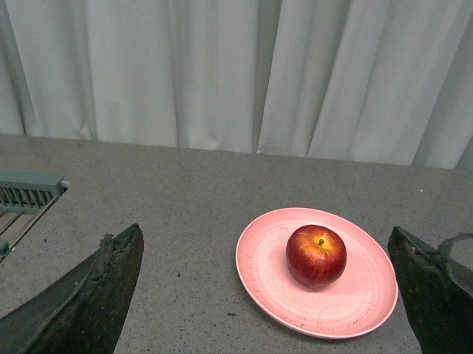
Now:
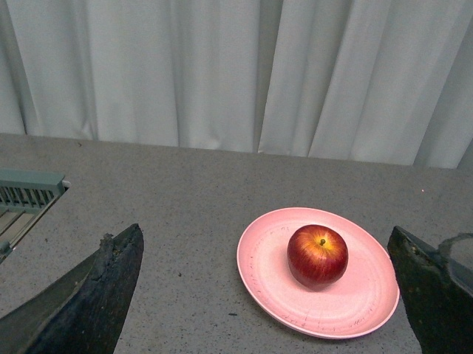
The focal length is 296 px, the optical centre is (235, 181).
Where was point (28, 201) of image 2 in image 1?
[27, 202]
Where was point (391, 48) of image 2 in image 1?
[389, 48]
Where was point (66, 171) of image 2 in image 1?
[65, 171]
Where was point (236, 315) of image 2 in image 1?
[235, 315]
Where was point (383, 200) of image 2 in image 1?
[382, 200]
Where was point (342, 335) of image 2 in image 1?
[341, 335]
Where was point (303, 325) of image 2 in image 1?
[302, 325]
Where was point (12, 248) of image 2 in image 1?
[11, 248]
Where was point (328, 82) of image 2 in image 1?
[327, 83]
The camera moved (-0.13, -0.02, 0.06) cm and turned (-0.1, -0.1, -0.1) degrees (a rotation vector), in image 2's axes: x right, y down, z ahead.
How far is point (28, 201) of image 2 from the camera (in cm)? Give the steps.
Same point in image 1: (27, 202)
Lens distortion: small
Corrected for the turn = (27, 202) rotated by (0.1, 0.1, 0.1) degrees = (28, 201)
Parallax in x = 28 - 28 = 0 px, too small to triangulate
Depth ≈ 59.3 cm
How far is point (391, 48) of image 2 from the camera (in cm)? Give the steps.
Same point in image 1: (389, 48)
Lens distortion: small
Corrected for the turn = (389, 48) rotated by (0.1, 0.1, 0.1) degrees = (390, 48)
Parallax in x = 390 - 391 = -1 px, too small to triangulate
Depth ≈ 59.2 cm
